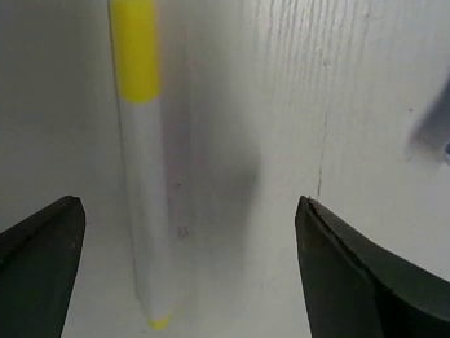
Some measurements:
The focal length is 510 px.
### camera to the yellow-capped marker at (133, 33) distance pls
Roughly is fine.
~6in

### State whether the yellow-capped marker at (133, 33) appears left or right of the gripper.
left

